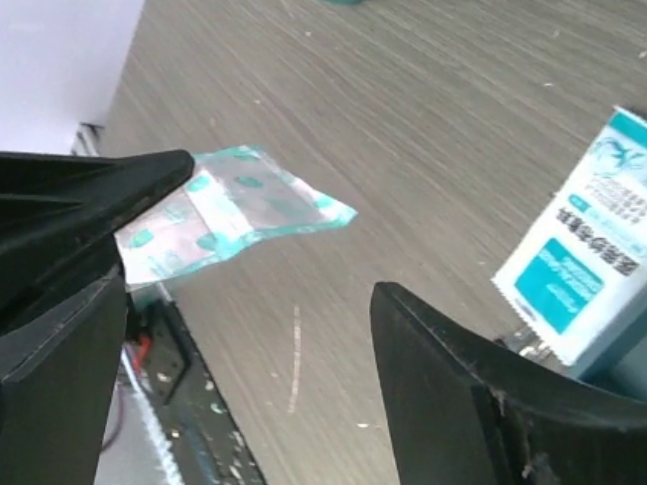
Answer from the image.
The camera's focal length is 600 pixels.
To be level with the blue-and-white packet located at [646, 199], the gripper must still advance 0.082 metres.
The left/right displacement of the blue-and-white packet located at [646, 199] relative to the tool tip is 0.163 metres to the right.
